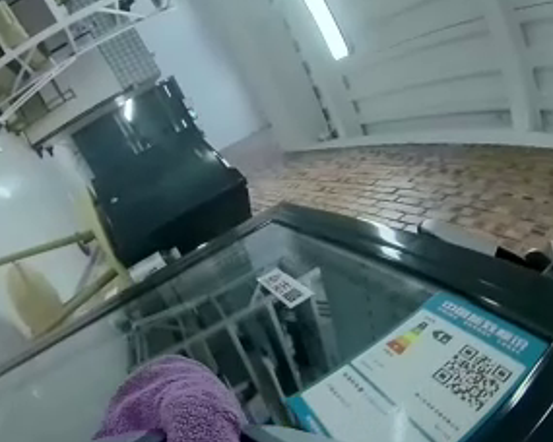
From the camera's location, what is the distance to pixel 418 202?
1193mm

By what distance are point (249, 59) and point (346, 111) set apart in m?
1.10

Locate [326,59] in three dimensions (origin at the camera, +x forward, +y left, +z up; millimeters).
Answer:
(2698, -511, 1497)

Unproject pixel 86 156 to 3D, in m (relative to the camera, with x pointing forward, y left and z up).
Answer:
(3.338, 2.430, 0.960)

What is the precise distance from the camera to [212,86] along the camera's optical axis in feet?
12.22

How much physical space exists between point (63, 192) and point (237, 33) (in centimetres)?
265.4

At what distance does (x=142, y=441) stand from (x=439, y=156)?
5.865 feet

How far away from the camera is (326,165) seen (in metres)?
2.19

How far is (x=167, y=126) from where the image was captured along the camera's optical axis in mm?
3645

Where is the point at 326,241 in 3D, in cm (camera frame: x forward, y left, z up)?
(27.8, -4.7, -1.8)

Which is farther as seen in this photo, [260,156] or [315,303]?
[260,156]

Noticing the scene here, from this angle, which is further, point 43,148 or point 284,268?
point 43,148

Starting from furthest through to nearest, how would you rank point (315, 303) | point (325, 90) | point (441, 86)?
point (325, 90)
point (441, 86)
point (315, 303)

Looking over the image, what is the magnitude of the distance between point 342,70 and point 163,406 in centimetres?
304.3

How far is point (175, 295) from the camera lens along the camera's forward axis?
0.28 m

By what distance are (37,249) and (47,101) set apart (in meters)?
2.65

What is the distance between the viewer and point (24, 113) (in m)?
2.41

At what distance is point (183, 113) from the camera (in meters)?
3.68

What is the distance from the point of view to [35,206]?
194.7cm

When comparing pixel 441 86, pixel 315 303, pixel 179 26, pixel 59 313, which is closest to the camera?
pixel 315 303

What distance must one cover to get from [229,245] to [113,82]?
3.61m

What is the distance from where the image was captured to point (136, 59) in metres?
3.09
